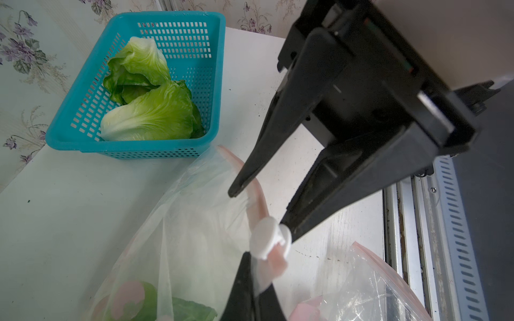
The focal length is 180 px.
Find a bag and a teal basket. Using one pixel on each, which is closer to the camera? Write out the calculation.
Bag: at (375, 295), depth: about 27.2 cm
Teal basket: at (188, 34), depth: about 45.5 cm
Depths: 27.2 < 45.5
Closer to the camera: bag
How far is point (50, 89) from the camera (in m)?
0.406
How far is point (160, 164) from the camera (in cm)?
37.0
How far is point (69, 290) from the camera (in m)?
0.277
